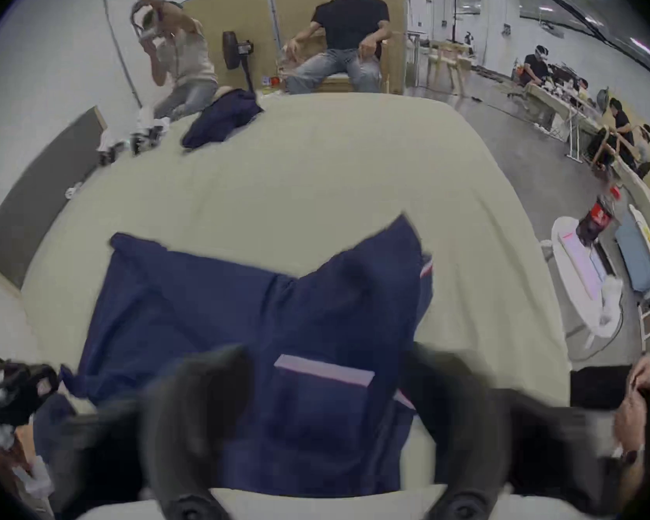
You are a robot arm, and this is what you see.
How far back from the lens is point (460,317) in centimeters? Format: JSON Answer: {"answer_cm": 23.6}
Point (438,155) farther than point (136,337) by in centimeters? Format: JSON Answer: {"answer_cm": 18.1}
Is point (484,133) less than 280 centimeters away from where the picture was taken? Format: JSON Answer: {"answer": true}
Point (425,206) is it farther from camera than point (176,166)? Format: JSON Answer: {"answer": false}
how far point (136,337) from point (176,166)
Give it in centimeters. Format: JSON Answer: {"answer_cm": 49.1}
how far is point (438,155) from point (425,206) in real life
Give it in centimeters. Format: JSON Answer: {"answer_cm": 18.7}
